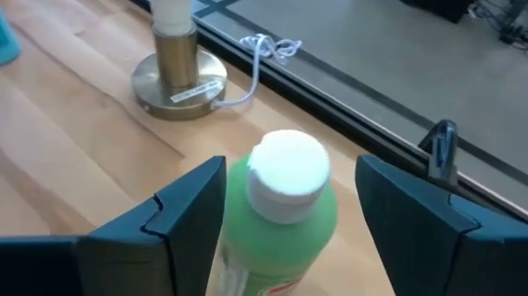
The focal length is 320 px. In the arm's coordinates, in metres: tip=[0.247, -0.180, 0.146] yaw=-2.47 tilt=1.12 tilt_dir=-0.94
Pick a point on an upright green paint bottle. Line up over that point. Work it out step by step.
Upright green paint bottle: at (290, 183)
Where the gripper would land: (299, 171)
Offset right in the image ~ -0.004 m
Offset up in the image ~ -0.007 m
Image right, in the arm's axes = (cos(yaw), sin(yaw)) = (cos(-2.47), sin(-2.47)) = (-0.783, -0.622)
Image up, in the arm's axes = (-sin(yaw), cos(yaw)) = (0.622, -0.783)
Move = offset right * image right + offset up * image up = -0.004 * (-0.783, -0.622) + (-0.007) * (0.622, -0.783) = (-0.001, 0.008) m
Target = tip + move = (0.247, -0.180) + (-0.001, 0.008) = (0.246, -0.172) m
Distance to move = sqrt((-0.001)**2 + 0.008**2) = 0.008 m
Lined up already (within 0.02 m)? 0.008 < 0.02, so yes
